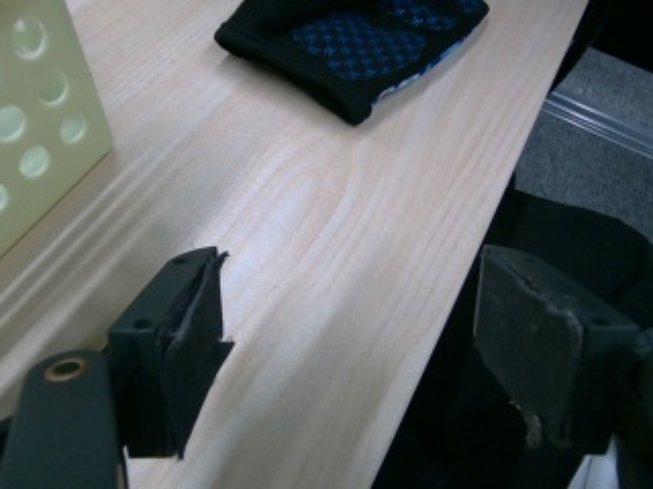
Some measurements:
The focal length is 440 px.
Relative to the camera, the spot at (651, 143) is deeper than the spot at (103, 212) by 1012 mm.
The Euclidean distance from the spot at (603, 310) to the spot at (113, 379) measures 76 mm.
The spot at (113, 379) has a depth from the camera of 66 mm.
